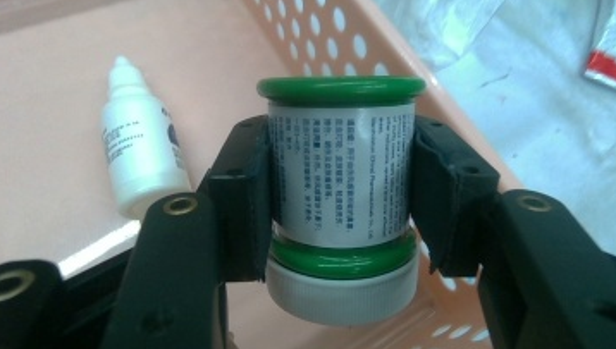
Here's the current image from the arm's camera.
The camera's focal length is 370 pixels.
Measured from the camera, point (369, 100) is 7 cm away.
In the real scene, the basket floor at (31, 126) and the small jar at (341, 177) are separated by 19 cm, point to point.
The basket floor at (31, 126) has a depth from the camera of 19 cm.
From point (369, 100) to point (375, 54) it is 7 cm.
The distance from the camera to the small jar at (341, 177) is 7 cm.
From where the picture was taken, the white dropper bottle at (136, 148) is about 16 cm away.
